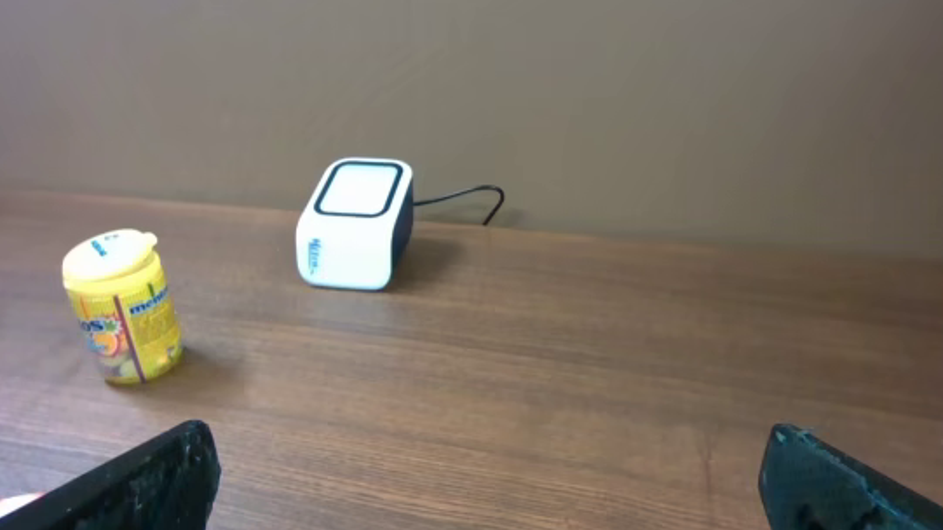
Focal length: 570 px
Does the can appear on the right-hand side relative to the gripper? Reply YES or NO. NO
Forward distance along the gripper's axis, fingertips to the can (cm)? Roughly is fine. 25 cm
